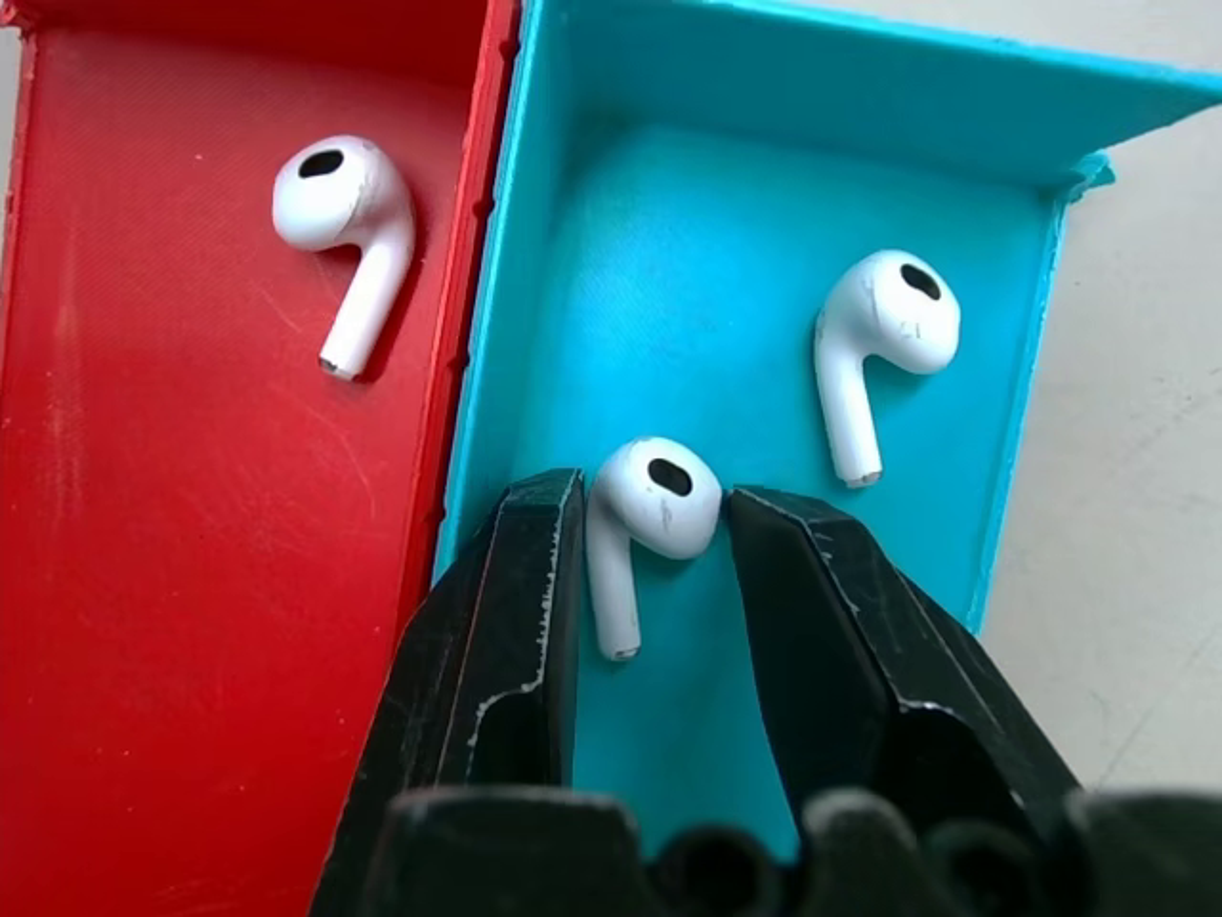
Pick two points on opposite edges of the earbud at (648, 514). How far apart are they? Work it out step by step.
Actual span ~ 2.5 cm
Edges: (592, 599), (691, 452)
Span in pixels = sqrt((691 - 592)**2 + (599 - 452)**2) = 177 px
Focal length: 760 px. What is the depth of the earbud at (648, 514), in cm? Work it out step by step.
Distance = focal length * actual span / span in pixels = 760 * 2.5 / 177 = 10.7 cm
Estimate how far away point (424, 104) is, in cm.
10.8
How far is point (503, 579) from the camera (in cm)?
6.9
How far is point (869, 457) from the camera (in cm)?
10.3
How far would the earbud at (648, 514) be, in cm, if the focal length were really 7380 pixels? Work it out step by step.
Distance = focal length * actual span / span in pixels = 7380 * 2.5 / 177 = 104.2 cm
